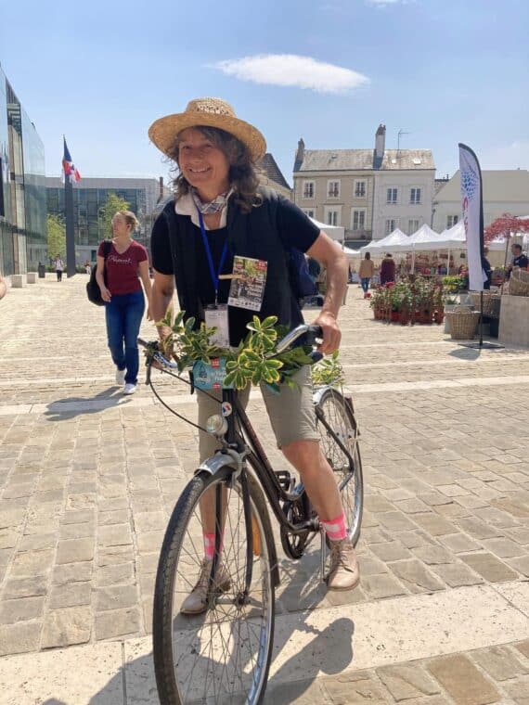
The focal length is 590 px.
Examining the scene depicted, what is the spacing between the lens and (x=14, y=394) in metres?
6.74

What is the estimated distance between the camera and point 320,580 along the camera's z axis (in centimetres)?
285

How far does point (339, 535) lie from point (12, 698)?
1.37m

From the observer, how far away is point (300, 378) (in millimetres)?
2369

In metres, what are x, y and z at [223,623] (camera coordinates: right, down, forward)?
(-0.15, 1.01, 2.21)

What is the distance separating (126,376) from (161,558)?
5232 mm

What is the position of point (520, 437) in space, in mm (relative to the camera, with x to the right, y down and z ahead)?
(2205, 732, 5129)

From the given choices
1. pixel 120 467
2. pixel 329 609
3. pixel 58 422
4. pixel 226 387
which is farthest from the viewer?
pixel 58 422

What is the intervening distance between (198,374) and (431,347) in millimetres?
8717

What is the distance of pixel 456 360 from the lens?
902 centimetres

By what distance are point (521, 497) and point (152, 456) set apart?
8.70ft

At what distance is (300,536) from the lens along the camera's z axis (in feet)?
8.68

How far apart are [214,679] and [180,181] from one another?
76.4 inches

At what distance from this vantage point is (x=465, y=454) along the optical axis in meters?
4.70

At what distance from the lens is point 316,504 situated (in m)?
2.49

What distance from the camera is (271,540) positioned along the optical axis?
2104mm

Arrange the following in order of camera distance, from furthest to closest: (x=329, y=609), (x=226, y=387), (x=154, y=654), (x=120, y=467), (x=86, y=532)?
(x=120, y=467)
(x=86, y=532)
(x=329, y=609)
(x=226, y=387)
(x=154, y=654)

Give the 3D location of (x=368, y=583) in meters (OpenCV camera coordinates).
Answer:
(0.49, 1.10, 2.82)

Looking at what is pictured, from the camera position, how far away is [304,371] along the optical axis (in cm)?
239

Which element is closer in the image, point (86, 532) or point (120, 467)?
point (86, 532)

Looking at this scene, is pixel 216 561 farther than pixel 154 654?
Yes

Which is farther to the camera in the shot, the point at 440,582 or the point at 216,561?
the point at 440,582

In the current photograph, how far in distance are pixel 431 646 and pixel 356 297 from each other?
22719 mm
